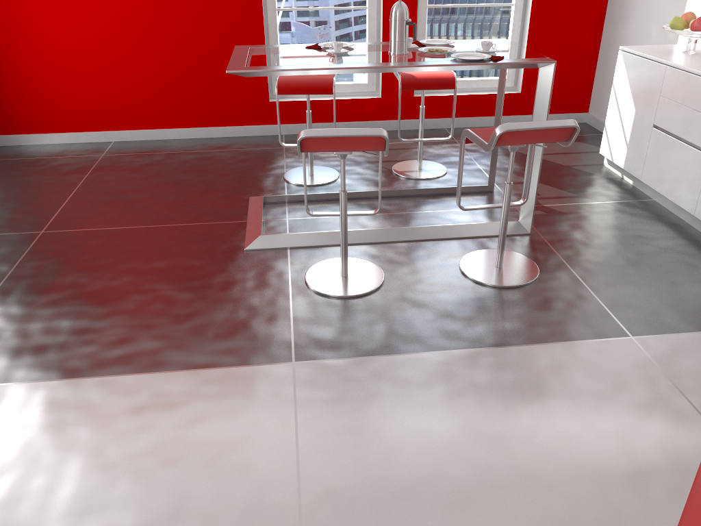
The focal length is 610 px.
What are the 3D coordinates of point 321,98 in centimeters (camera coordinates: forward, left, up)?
(547, 26, 148)

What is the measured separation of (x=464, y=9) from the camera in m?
5.32

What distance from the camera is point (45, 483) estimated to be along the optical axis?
2.00 metres

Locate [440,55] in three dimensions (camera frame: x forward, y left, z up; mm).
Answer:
(3343, -496, 1144)

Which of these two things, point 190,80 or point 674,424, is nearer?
point 674,424

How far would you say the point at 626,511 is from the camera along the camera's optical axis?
74.1 inches

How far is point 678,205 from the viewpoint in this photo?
3761 mm

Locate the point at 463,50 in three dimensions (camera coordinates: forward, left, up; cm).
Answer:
(348, -64, 122)

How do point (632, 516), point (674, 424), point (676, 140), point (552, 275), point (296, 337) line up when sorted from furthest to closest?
point (676, 140), point (552, 275), point (296, 337), point (674, 424), point (632, 516)

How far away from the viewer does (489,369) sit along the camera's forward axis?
2.51 m

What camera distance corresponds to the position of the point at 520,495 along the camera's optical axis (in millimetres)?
1941

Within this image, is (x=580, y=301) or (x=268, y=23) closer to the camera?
(x=580, y=301)

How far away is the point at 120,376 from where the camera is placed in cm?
249

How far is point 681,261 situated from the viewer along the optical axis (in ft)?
10.9

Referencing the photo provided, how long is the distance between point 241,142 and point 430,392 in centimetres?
356

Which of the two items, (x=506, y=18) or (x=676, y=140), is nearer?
(x=676, y=140)

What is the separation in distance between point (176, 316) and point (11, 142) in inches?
137

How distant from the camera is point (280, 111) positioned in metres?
5.43

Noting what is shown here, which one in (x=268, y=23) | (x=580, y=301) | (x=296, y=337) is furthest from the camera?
(x=268, y=23)

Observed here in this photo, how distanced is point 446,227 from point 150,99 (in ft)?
10.1

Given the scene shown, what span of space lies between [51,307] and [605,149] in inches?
154

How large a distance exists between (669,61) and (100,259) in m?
3.61

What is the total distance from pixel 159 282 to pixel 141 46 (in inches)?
110
